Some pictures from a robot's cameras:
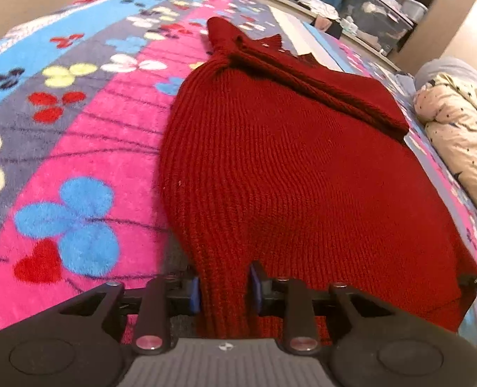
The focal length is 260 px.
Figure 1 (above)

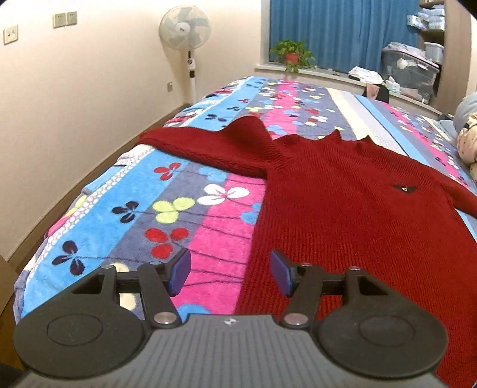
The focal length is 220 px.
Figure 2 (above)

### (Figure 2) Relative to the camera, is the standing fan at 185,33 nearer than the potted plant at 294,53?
Yes

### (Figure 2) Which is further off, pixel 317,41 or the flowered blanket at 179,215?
Pixel 317,41

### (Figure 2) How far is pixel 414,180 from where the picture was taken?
40.0 centimetres

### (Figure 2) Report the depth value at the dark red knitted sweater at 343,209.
33.8 centimetres

